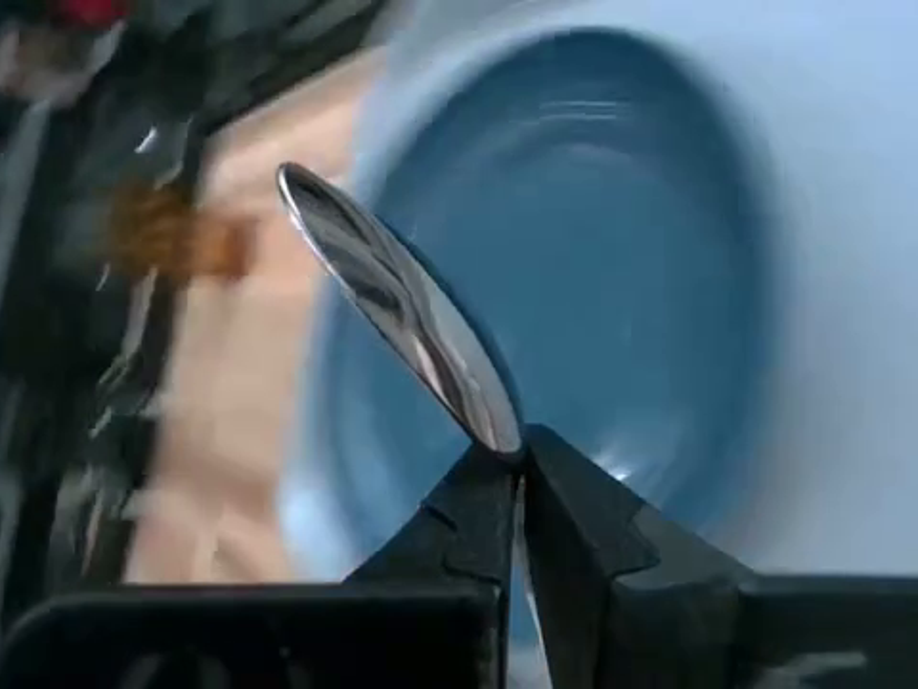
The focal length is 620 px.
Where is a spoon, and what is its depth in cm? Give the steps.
Pixel: (400, 307)
Opposite edges: (377, 328), (435, 281)
Apparent size = sqrt((435 - 377)^2 + (328 - 281)^2) = 75 px
True size: about 1.3 cm
Depth = focal length * true size / apparent size = 620 * 1.3 / 75 = 10.7 cm
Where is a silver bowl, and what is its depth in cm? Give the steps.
Pixel: (492, 425)
Opposite edges: (376, 329), (435, 280)
Apparent size = sqrt((435 - 376)^2 + (329 - 280)^2) = 77 px
True size: about 1.3 cm
Depth = focal length * true size / apparent size = 620 * 1.3 / 77 = 10.5 cm
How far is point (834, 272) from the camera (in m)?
0.19
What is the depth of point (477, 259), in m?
0.32
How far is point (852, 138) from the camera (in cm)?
19.1
